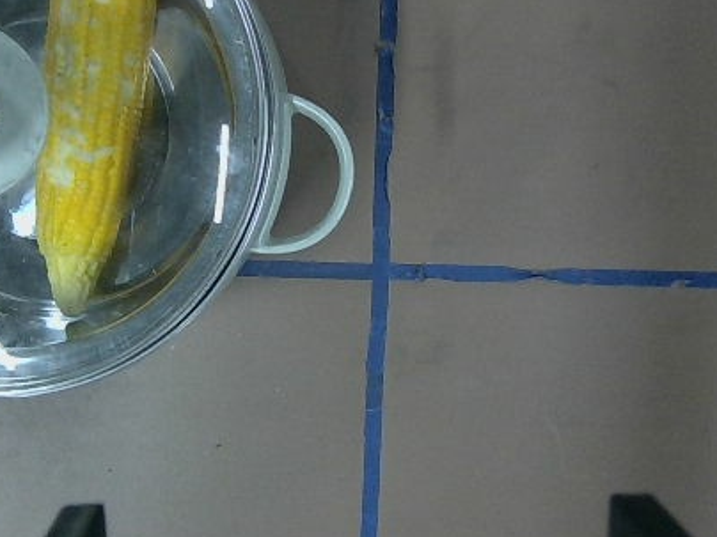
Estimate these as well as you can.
the point at x=192, y=505 depth (cm) = 50
the point at x=472, y=204 minus the point at x=118, y=316 depth (cm) = 12
the point at x=425, y=319 / the point at x=118, y=316 distance (cm) = 20
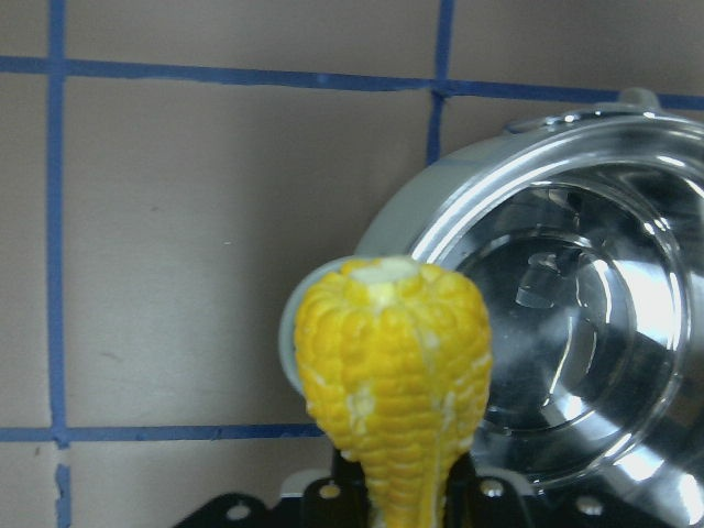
the point at x=65, y=354 depth (cm) = 34
the point at x=65, y=354 / the point at x=277, y=129 distance (cm) = 20
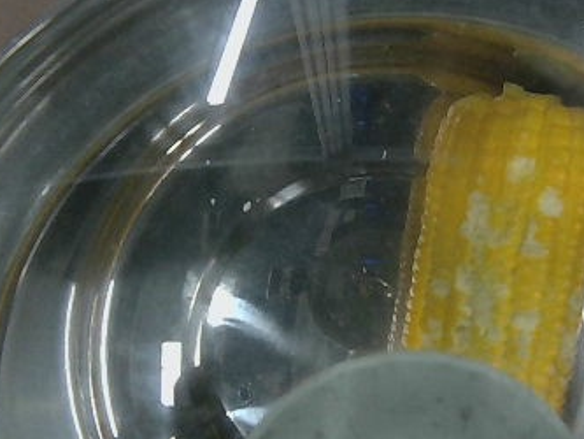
the point at x=16, y=83 depth (cm) = 17
the point at x=458, y=345 / the point at x=71, y=316 distance (cm) = 11
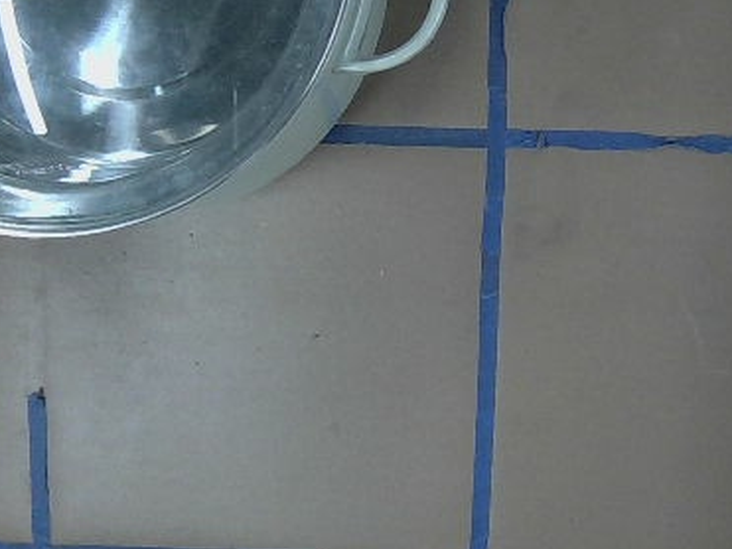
the point at x=296, y=16 depth (cm) = 38
the point at x=296, y=16 / the point at x=364, y=245 distance (cm) = 15
